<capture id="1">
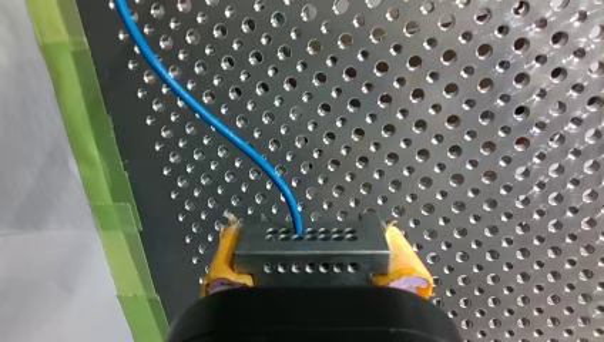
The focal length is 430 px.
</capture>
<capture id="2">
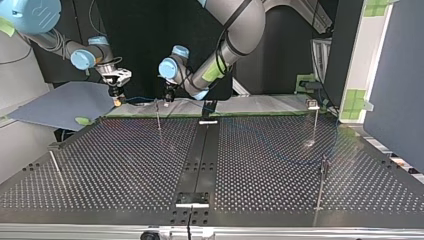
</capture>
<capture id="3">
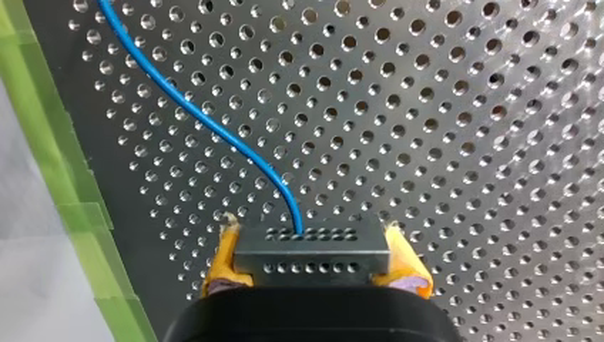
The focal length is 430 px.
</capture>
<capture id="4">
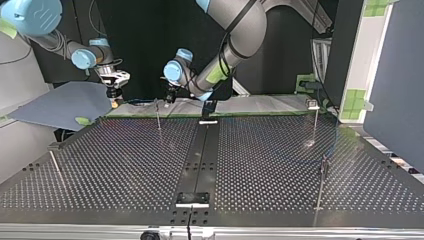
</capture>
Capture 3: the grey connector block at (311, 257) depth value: 11.2 centimeters
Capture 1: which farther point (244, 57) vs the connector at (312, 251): point (244, 57)
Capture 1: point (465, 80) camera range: 26.4 centimeters
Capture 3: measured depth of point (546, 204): 28.4 centimeters
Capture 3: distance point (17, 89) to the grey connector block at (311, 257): 29.2 centimeters
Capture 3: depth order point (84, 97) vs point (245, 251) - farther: point (84, 97)
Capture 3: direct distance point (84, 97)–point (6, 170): 10.4 centimeters
